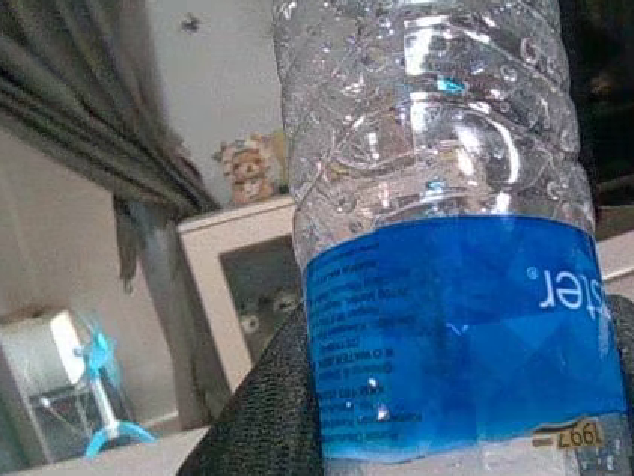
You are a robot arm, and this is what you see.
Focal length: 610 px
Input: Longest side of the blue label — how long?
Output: About 3.7 centimetres, I think.
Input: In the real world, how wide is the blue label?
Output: 2.5 centimetres wide.
